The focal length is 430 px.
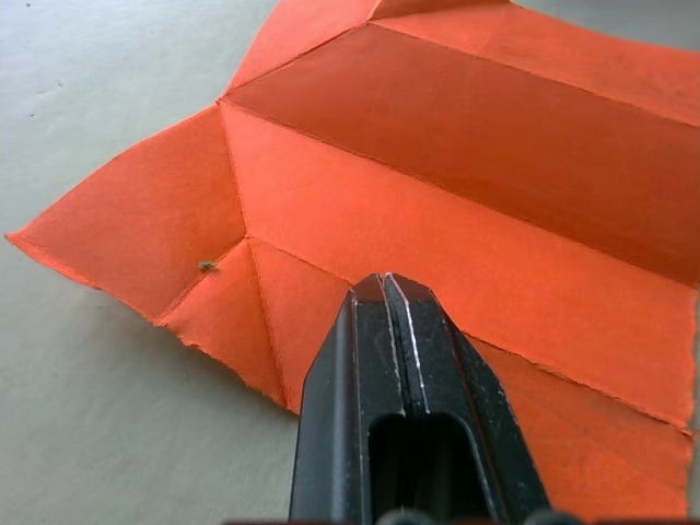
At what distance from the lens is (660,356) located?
9.8 cm

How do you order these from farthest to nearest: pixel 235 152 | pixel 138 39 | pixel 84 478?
pixel 138 39, pixel 235 152, pixel 84 478

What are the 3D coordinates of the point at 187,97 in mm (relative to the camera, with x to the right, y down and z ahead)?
(-54, -54, 142)

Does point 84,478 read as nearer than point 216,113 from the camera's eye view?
Yes

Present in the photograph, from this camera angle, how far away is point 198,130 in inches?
4.96

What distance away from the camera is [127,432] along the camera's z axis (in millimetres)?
89

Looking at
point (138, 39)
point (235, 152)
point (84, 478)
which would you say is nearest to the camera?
point (84, 478)

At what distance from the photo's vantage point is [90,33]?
159 millimetres

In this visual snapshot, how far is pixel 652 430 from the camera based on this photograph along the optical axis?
0.289 ft

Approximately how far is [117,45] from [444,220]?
0.441 feet

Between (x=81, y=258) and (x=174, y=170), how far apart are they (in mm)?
33

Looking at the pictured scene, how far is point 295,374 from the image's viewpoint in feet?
0.303

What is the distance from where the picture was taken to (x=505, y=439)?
0.057 m

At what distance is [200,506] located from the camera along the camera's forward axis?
0.270 feet

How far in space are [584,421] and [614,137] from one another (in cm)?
7.5

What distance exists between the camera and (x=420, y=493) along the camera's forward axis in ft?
0.192

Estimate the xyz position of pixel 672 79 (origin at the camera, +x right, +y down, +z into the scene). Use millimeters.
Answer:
(97, -55, 129)

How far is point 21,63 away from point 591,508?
21.0 centimetres

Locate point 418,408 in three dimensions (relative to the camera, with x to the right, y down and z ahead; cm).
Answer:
(0.9, 2.0, 5.8)

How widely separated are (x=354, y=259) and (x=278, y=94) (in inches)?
2.42

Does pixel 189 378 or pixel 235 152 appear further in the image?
pixel 235 152

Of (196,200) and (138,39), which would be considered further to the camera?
(138,39)

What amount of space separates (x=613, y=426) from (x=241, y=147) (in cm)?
11.7
